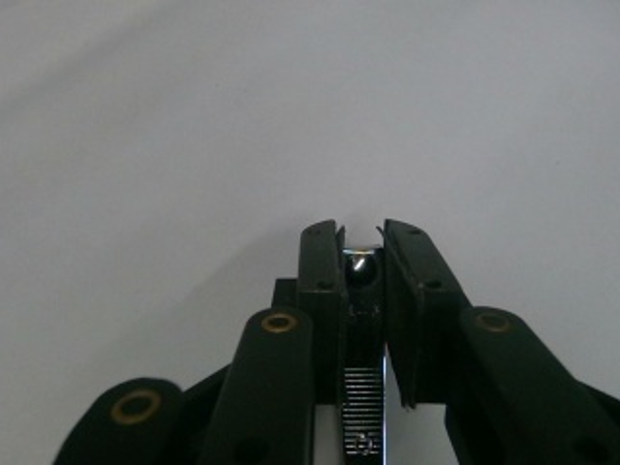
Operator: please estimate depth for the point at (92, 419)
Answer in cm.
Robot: From where the picture was taken, the point at (92, 419) is about 5.4 centimetres away.
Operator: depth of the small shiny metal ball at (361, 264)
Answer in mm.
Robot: Along the camera's viewing axis, the small shiny metal ball at (361, 264) is 94 millimetres out.
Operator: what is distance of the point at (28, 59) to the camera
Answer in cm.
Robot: Looking through the camera, the point at (28, 59) is about 13.6 centimetres away.
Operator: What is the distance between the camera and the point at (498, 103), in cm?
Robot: The point at (498, 103) lies at roughly 14.5 centimetres from the camera.
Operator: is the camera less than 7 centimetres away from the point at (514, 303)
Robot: no
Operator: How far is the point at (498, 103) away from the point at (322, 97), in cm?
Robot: Measured in 3D, the distance from the point at (498, 103) to the point at (322, 97) is 6.2 centimetres.
